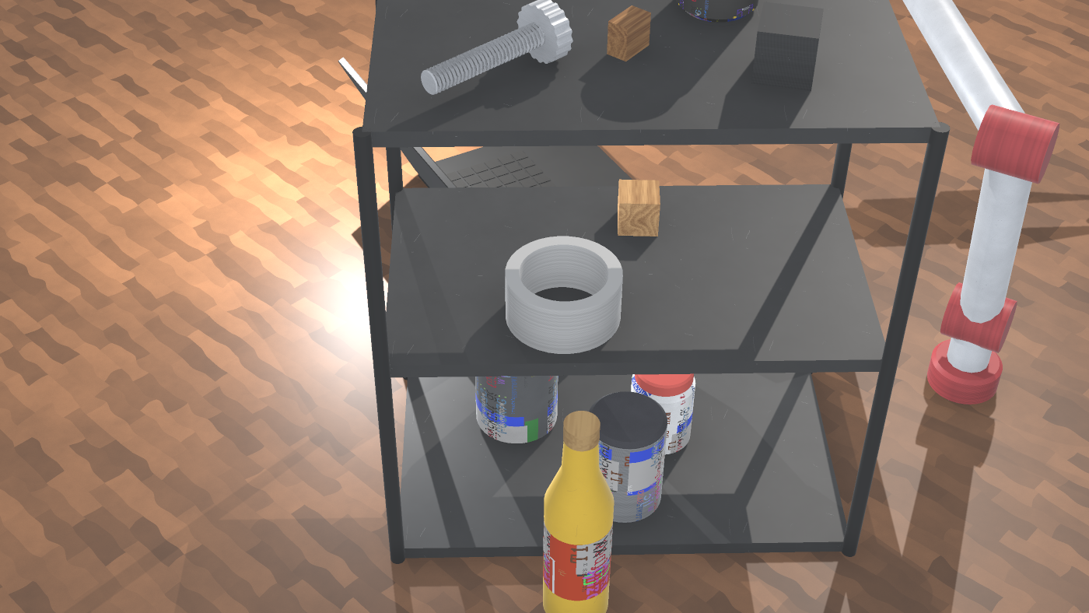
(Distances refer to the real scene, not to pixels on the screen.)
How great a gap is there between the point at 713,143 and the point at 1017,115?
363 mm

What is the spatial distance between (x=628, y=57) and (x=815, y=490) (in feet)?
1.679

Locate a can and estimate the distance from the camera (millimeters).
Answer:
(632, 452), 1358 millimeters

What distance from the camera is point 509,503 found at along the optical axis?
4.738 ft

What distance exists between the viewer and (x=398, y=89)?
114.0 cm

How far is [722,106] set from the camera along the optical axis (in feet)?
3.693

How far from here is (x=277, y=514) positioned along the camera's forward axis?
144.9 cm

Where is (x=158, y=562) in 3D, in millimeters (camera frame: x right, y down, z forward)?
(-362, 239, 1403)

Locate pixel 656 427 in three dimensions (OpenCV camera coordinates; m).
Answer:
(0.102, 0.111, 1.370)

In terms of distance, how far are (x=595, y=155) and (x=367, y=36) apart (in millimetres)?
442

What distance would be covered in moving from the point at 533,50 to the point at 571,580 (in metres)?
0.460

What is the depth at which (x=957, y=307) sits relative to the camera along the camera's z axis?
4.986 ft

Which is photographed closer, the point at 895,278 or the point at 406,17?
the point at 406,17

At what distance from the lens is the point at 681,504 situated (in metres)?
1.445

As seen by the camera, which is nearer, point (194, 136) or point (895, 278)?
point (895, 278)

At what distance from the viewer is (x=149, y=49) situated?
2099 millimetres

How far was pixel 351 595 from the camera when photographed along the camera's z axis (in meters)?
1.376

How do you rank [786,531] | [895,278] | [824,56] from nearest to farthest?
[824,56]
[786,531]
[895,278]
